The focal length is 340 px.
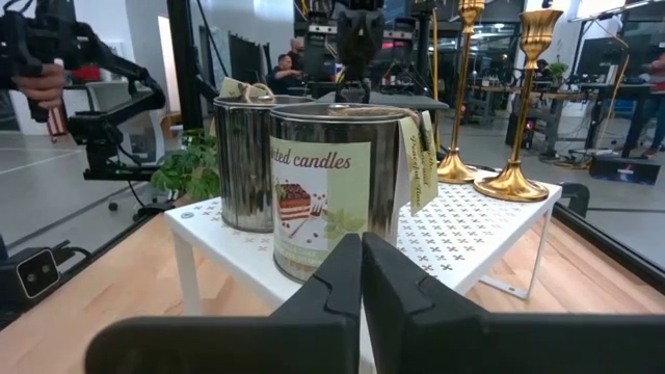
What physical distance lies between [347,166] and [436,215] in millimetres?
147

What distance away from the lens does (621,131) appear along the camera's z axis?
3.633 metres

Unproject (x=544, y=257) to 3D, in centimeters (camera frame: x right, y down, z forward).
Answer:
(30.9, 9.8, 47.9)

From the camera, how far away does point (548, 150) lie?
14.235ft

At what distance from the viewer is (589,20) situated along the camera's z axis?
3.860 meters

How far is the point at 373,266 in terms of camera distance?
84mm

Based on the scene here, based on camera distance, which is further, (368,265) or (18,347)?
(18,347)

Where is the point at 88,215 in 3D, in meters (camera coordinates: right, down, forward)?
(-1.847, 0.209, 2.566)

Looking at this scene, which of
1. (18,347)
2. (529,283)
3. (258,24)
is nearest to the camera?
(18,347)

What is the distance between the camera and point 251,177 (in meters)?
0.225

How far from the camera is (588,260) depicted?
0.471 meters

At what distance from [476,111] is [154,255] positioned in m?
6.251

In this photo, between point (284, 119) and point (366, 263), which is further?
point (284, 119)

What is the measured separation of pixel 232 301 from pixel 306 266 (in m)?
0.241

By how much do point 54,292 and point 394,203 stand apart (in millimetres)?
436

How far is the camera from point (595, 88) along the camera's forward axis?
3.561 m

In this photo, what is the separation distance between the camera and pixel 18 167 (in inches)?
143.61

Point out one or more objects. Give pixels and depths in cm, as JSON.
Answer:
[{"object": "tins", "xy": [323, 192], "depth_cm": 16.0}]
